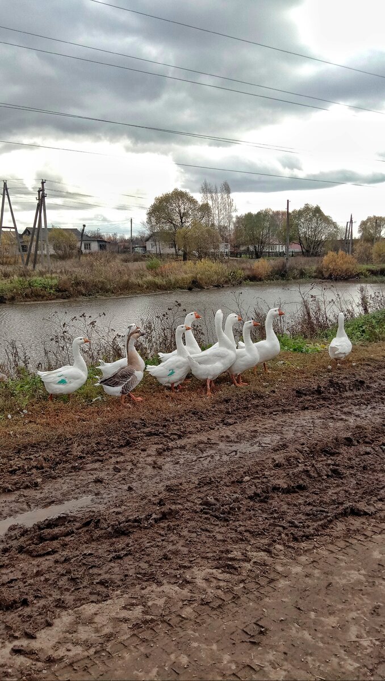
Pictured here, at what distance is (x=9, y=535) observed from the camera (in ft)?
12.7

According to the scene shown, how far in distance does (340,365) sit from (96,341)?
21.3ft

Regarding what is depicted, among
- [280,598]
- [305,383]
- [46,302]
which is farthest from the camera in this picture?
[46,302]

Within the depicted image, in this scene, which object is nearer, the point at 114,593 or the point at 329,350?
the point at 114,593

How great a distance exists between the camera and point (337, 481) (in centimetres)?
445

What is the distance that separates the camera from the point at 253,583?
3.05 meters

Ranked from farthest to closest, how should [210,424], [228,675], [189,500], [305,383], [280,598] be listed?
[305,383]
[210,424]
[189,500]
[280,598]
[228,675]

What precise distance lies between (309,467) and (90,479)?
2294 millimetres

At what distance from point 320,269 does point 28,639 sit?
4250 cm

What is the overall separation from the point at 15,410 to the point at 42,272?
24647 mm

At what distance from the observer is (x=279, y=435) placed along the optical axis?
19.2ft

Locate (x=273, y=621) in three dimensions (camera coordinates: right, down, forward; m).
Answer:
(0.49, 1.67, 2.73)

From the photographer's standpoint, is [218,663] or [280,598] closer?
[218,663]

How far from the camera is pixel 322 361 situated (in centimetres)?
965

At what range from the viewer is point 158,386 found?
331 inches

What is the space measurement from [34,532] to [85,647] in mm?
1451

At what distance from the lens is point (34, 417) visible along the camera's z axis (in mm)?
6840

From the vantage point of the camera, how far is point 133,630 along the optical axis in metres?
2.69

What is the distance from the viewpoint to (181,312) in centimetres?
1905

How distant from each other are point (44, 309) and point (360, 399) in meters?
19.1

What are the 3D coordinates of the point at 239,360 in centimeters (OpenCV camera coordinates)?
(82, 35, 805)

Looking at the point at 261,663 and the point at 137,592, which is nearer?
the point at 261,663

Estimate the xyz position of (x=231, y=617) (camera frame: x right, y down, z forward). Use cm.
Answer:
(24, 167, 277)
